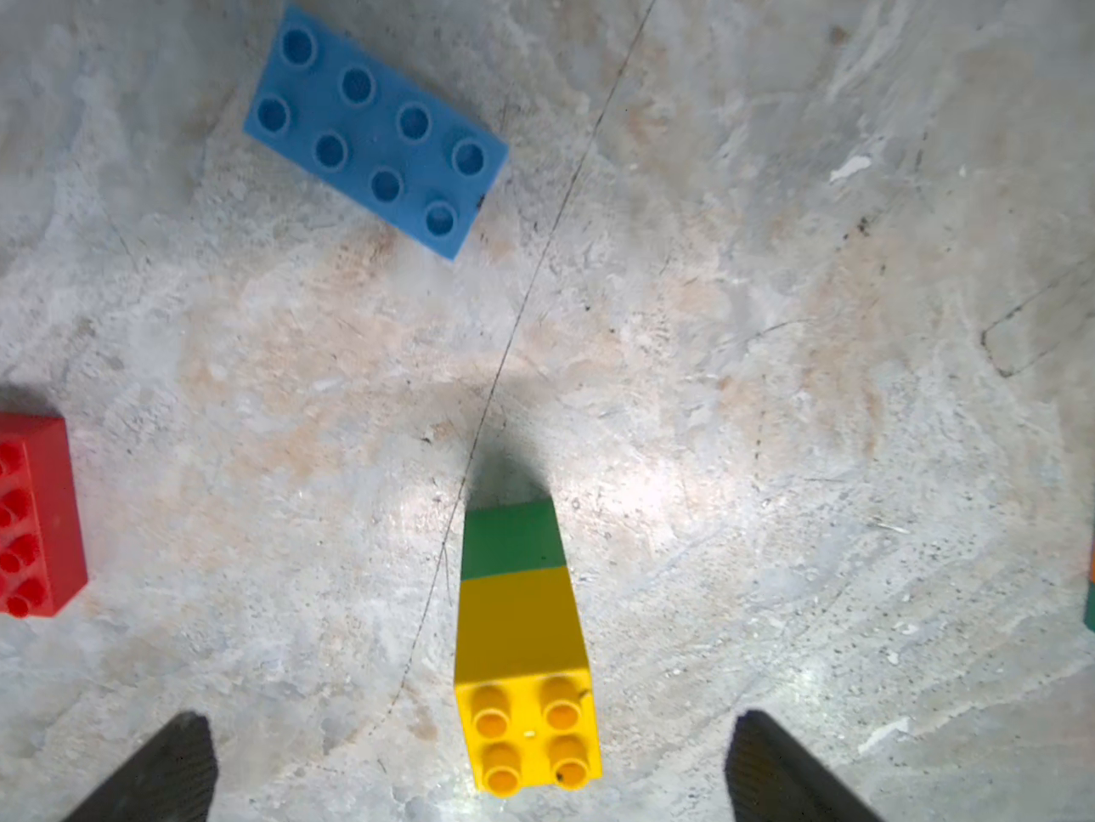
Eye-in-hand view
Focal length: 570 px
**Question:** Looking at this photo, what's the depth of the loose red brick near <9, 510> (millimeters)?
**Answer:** 183mm

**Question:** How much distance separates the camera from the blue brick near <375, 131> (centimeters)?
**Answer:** 14.9cm

